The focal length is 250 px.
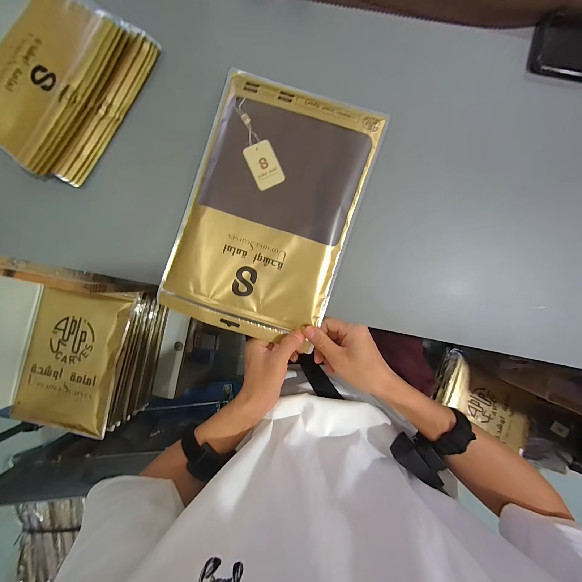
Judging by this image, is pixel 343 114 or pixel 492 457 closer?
pixel 492 457

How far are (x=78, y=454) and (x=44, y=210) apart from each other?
0.698 m

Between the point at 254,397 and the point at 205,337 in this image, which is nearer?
the point at 254,397

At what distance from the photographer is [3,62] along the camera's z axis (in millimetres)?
363

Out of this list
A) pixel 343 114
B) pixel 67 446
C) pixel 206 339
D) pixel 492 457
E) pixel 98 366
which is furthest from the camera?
pixel 206 339

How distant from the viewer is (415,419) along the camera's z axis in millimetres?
312

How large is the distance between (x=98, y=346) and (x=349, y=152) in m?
0.672

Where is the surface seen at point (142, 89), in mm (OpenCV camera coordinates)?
(-227, -308, 379)

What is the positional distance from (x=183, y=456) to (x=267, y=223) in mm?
329

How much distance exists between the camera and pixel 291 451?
0.305m

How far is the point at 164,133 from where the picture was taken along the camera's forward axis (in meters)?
0.411

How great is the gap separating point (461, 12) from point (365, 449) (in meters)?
0.660

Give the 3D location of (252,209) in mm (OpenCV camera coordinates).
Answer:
(-56, -118, 360)

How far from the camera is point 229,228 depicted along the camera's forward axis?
13.87 inches

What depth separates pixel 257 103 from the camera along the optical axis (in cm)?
35.7

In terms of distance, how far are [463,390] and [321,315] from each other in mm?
804

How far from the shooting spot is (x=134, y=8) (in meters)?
0.362

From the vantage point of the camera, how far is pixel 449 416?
1.014 feet

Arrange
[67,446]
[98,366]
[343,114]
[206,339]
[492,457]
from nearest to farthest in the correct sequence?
1. [492,457]
2. [343,114]
3. [98,366]
4. [67,446]
5. [206,339]

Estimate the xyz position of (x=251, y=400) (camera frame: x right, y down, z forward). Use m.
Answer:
(-0.052, 0.146, 0.330)

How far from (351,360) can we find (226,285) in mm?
198

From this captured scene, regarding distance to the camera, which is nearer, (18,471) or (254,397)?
(254,397)

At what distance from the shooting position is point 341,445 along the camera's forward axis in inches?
13.33
